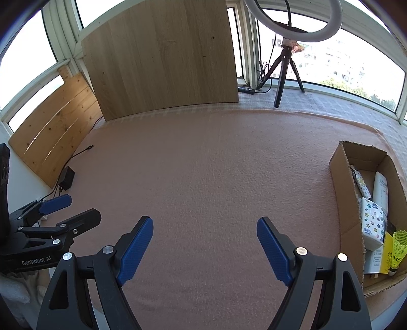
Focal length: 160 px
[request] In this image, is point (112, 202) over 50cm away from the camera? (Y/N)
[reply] N
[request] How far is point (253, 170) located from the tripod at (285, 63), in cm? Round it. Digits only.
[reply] 35
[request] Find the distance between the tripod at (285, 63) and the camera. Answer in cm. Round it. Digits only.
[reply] 31
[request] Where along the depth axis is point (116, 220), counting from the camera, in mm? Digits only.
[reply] 266
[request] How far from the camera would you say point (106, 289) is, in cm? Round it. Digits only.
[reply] 4
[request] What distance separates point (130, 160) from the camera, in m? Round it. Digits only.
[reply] 0.36
